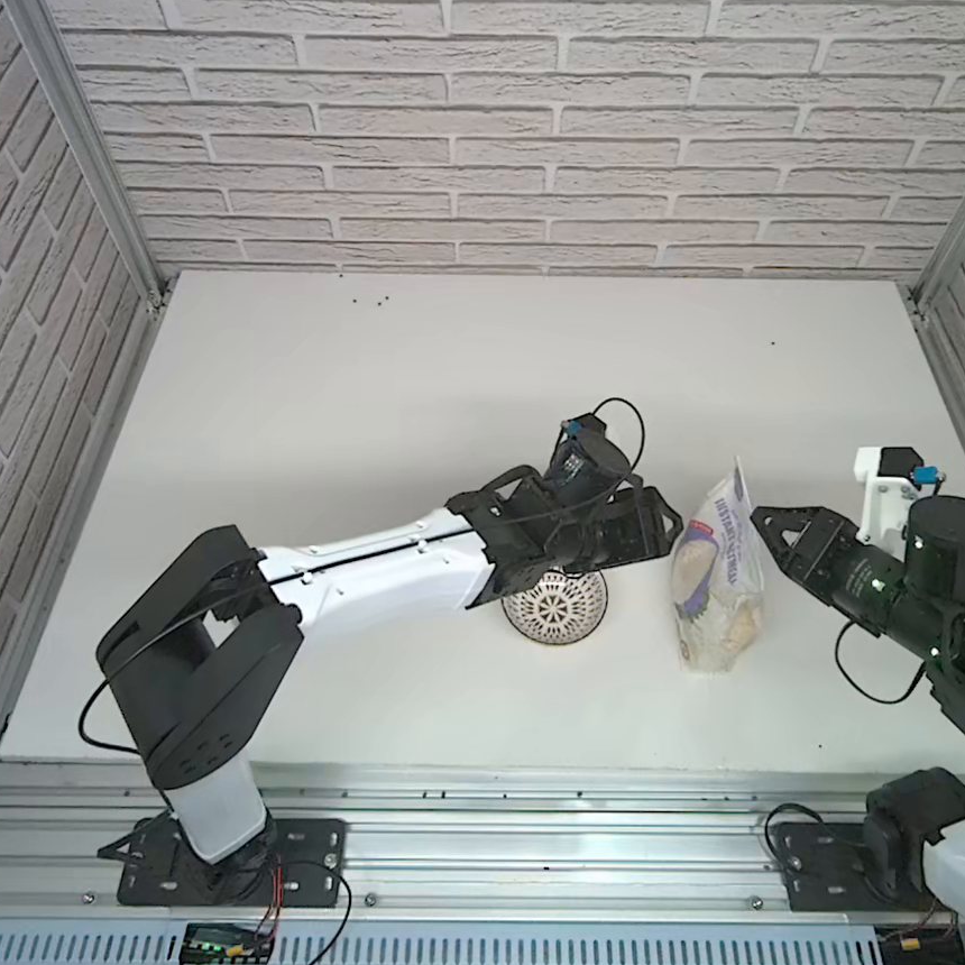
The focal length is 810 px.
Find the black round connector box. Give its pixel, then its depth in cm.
(920, 962), 70.9 cm
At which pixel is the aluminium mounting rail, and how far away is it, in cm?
(542, 864), 75.9 cm
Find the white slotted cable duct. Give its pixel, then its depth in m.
(118, 950), 0.710 m
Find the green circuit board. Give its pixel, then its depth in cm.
(202, 944), 73.2 cm
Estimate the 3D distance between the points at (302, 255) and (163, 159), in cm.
22.9
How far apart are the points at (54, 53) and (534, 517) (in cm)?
79.1
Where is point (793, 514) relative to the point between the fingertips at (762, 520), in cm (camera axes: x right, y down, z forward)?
1.2, -1.4, -4.8
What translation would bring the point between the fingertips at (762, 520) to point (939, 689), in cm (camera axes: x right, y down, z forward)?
5.9, 8.0, -19.6
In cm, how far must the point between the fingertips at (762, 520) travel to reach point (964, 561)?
22.3
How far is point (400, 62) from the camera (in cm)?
97.9
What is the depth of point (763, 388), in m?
1.16
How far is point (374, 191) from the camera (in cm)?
113.3
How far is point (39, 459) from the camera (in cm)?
97.3
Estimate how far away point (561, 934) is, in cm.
71.8
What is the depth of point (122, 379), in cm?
116.6
